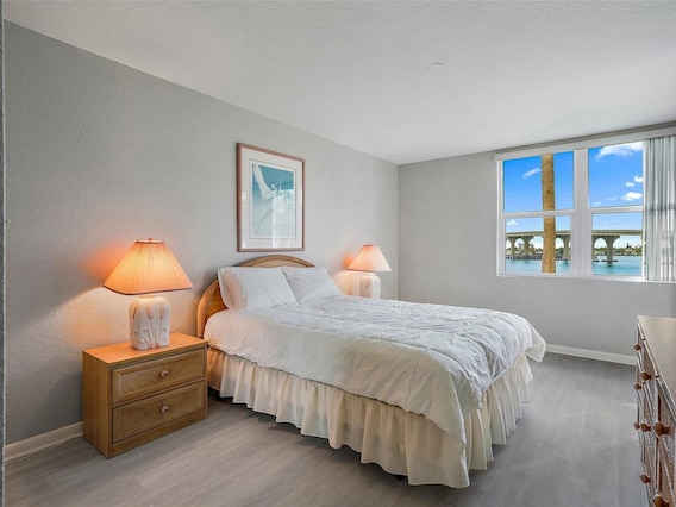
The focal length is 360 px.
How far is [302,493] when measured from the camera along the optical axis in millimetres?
1771

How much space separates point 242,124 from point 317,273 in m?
1.58

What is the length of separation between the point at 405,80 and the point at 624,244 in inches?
121

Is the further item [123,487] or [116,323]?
[116,323]

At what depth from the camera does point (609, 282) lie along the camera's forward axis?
12.2 ft

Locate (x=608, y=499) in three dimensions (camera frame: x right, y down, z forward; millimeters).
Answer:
(1305, 1183, 1666)

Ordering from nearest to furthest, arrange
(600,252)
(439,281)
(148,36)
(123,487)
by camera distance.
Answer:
(123,487) < (148,36) < (600,252) < (439,281)

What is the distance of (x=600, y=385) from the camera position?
9.99 feet

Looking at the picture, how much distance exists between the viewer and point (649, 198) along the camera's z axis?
3523 mm

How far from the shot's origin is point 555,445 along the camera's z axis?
2.13 metres

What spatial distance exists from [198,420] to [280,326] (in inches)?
34.4

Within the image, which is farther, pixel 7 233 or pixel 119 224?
pixel 119 224

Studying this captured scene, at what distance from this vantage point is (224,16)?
200 centimetres

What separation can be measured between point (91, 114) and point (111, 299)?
124 centimetres

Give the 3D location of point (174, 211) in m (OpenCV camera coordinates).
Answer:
(-1.28, -0.33, 2.86)

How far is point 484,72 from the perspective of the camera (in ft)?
8.20

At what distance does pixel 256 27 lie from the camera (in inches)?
82.6

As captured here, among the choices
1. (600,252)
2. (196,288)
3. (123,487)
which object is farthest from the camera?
(600,252)

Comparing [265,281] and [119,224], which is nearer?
[119,224]

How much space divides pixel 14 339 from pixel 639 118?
523cm

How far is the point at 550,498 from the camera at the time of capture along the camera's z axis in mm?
1684

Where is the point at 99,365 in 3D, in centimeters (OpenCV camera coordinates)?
(-140, 66, 217)

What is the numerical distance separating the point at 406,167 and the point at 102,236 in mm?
4011
